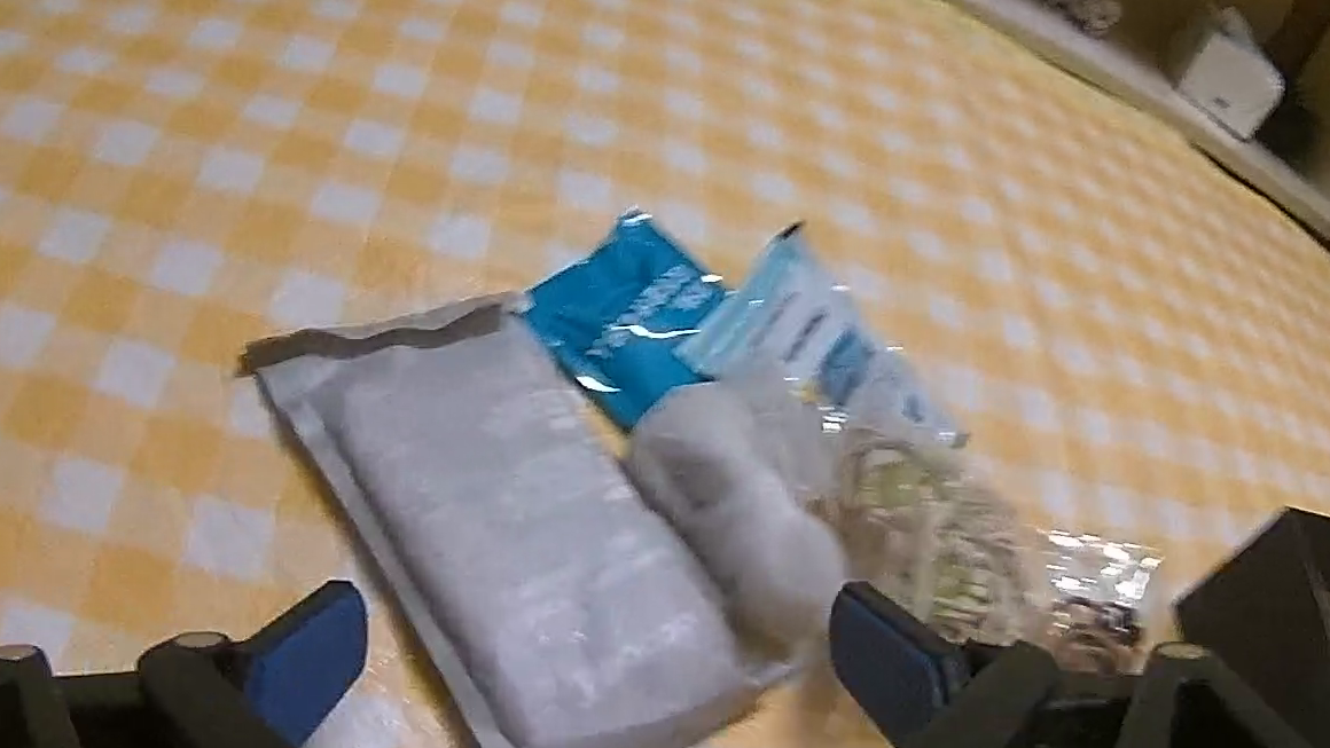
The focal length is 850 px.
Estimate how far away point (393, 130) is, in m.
0.293
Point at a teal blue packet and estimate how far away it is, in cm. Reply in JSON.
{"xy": [617, 312], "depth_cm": 25.6}
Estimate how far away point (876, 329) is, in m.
0.315
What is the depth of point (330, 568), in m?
0.196
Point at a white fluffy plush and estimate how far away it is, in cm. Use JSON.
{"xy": [701, 467], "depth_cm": 20.8}
